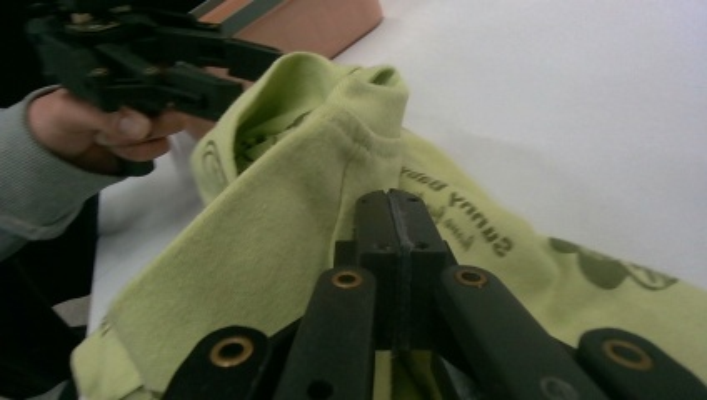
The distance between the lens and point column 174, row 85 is 0.184 m.
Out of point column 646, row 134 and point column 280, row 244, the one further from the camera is point column 646, row 134.
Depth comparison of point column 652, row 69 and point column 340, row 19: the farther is point column 340, row 19.
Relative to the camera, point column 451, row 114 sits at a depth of 0.237 m.
